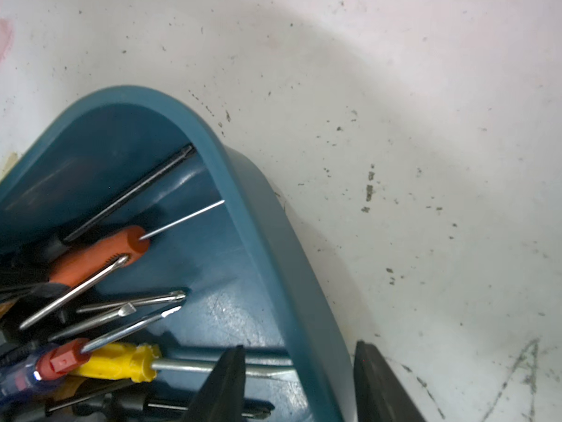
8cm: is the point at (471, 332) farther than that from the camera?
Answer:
yes
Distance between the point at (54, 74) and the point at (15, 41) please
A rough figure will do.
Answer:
5cm
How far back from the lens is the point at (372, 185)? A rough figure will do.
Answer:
13cm
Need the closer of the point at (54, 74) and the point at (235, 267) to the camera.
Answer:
the point at (235, 267)
